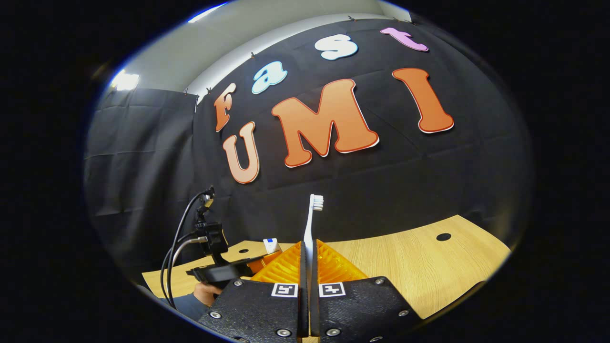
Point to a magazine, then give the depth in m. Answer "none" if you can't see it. none
